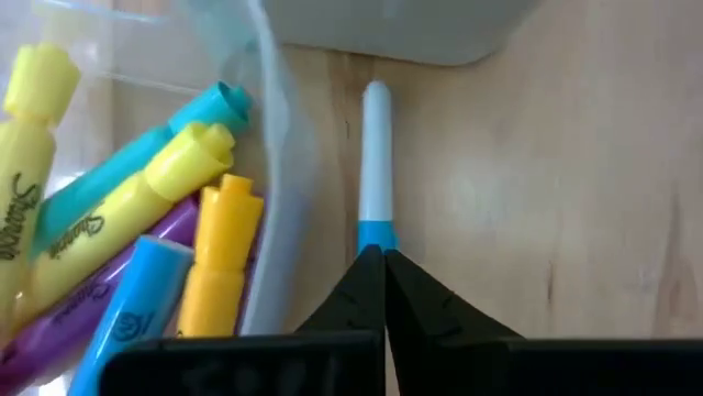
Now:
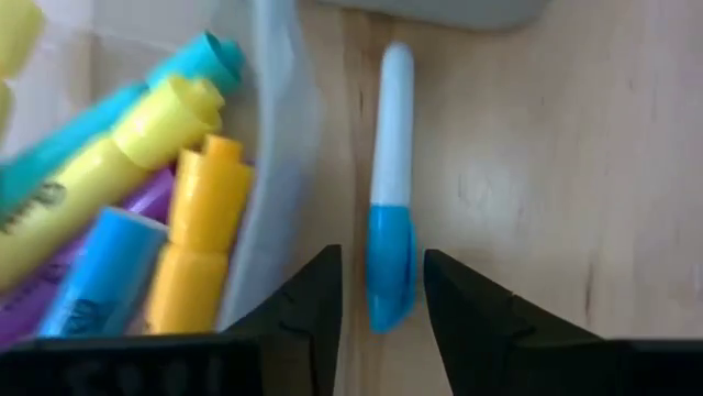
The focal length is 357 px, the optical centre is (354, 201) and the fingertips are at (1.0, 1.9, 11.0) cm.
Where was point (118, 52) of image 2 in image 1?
[136, 93]
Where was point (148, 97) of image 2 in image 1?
[171, 143]
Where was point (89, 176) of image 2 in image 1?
[124, 209]
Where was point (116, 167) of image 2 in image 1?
[147, 201]
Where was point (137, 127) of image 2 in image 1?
[164, 168]
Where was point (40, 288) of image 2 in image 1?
[84, 304]
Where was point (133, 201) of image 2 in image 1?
[162, 229]
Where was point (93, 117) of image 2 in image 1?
[124, 158]
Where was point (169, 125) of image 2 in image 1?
[191, 166]
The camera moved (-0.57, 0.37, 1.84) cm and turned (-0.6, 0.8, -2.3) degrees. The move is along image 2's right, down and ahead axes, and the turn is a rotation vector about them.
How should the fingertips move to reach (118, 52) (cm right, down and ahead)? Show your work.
In image 1: (136, 93)
Lens distortion: small
Corrected for the turn = (136, 93) rotated by (0.6, -0.8, 2.3) degrees = (133, 79)
Shift in y = 79 - 52 = 27 px
Pixels from centre = 79 - 201 = -122 px
Depth = (focal length * move down - pixels from centre * move ahead) / shift = (357 * 0.37 - (-122) * 1.84) / 27 = (132.09 - (-224.48)) / 27 = 356.57 / 27 = 13.2 cm
Right of the camera ~ -8.9 cm
Down from the camera ~ -5.6 cm
From the fingertips = (right, down, depth) - fingertips = (-8.9, -5.6, 13.2) - (1.0, 1.9, 11.0) = (-9.9, -7.5, 2.2) cm
Is that point where the fingertips would close? no
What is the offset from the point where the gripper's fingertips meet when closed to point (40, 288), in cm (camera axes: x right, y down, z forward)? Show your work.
In image 1: (84, 304)
Lens distortion: small
Corrected for the turn = (84, 304) rotated by (0.6, -0.8, 2.3) degrees = (73, 290)
Shift in x = 73 - 40 = 33 px
Pixels from centre = 73 - 354 = -281 px
Depth = (focal length * move right - pixels from centre * move ahead) / shift = (357 * (-0.57) - (-281) * 1.84) / 33 = (-203.49 - (-517.04)) / 33 = 313.55 / 33 = 9.5 cm
Right of the camera = (x - centre x) * depth / focal length = (40 - 354) * 9.5 / 357 = -8.4 cm
Down from the camera = (y - centre y) * depth / focal length = (288 - 201) * 9.5 / 357 = 2.3 cm
From the fingertips = (right, down, depth) - fingertips = (-8.4, 2.3, 9.5) - (1.0, 1.9, 11.0) = (-9.4, 0.4, -1.5) cm
Is that point where the fingertips would close? no
